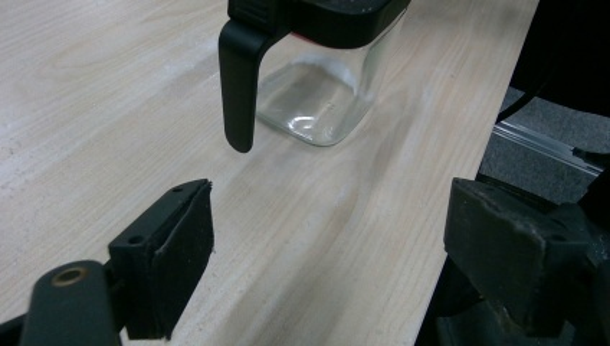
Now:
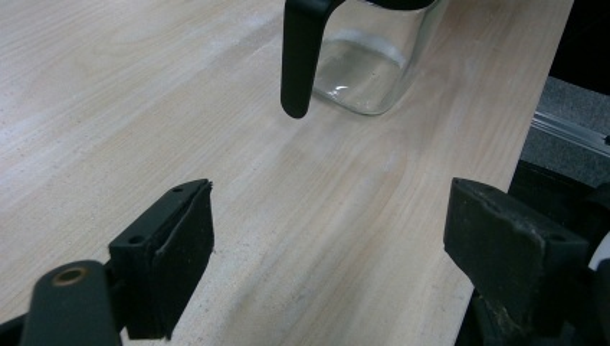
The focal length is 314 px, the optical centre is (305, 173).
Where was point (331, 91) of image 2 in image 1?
[284, 121]
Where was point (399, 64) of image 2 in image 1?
[353, 93]
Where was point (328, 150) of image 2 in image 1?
[278, 184]
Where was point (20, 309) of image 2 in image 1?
out of view
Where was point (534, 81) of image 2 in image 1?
[489, 109]
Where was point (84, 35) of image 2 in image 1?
[27, 57]
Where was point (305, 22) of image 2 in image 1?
[239, 62]
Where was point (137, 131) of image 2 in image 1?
[76, 164]
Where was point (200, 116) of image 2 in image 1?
[146, 147]
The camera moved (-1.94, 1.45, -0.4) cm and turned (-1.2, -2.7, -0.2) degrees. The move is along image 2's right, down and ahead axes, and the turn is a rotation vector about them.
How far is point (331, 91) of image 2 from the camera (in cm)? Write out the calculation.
Match in image 1: (284, 121)
Lens distortion: small
Corrected for the turn = (284, 121) rotated by (1.2, 2.7, 0.2) degrees = (299, 114)
Shift in x = 299 - 331 = -32 px
Pixels from centre = 299 - 305 = -6 px
Depth = (focal length * move right - pixels from centre * move ahead) / shift = (314 * (-1.94) - (-6) * (-0.4)) / (-32) = (-609.16 - 2.4) / (-32) = -611.56 / (-32) = 19.1 cm
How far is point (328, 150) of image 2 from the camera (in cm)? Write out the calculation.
Match in image 1: (278, 184)
Lens distortion: small
Corrected for the turn = (278, 184) rotated by (1.2, 2.7, 0.2) degrees = (293, 177)
Shift in x = 293 - 328 = -35 px
Pixels from centre = 293 - 305 = -12 px
Depth = (focal length * move right - pixels from centre * move ahead) / shift = (314 * (-1.94) - (-12) * (-0.4)) / (-35) = (-609.16 - 4.8) / (-35) = -613.96 / (-35) = 17.5 cm
